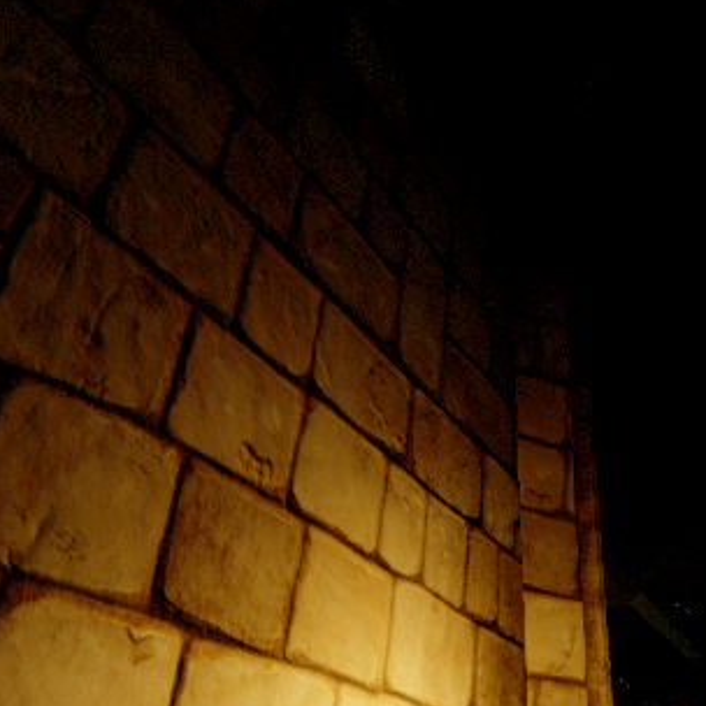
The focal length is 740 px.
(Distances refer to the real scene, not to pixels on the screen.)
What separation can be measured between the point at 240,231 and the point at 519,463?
6.10 feet

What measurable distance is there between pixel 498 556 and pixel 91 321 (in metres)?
1.92

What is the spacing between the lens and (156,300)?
5.52ft

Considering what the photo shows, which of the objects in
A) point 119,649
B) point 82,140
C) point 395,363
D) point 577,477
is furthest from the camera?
point 577,477

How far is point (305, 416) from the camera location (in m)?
2.03

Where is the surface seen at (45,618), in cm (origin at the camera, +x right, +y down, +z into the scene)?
(-50, 45, 132)

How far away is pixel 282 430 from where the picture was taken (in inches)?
76.2

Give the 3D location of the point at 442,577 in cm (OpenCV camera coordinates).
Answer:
(31, 75, 247)

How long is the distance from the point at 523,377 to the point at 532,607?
106 centimetres

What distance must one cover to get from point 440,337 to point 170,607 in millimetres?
1614

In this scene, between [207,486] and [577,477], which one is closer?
[207,486]

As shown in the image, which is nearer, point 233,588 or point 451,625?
point 233,588

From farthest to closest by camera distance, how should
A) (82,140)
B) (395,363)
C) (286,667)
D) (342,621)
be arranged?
(395,363)
(342,621)
(286,667)
(82,140)

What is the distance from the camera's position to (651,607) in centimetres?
1083

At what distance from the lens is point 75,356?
1.48 meters

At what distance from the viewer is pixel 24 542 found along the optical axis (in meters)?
1.32

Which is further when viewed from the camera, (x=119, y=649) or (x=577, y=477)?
(x=577, y=477)

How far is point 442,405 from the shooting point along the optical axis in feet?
9.06

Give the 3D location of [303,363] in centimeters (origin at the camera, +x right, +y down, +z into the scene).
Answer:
(-13, 3, 207)

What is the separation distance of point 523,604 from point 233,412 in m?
1.77

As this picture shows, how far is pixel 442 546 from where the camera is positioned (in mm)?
2516

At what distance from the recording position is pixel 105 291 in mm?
1570

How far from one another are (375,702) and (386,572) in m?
0.35
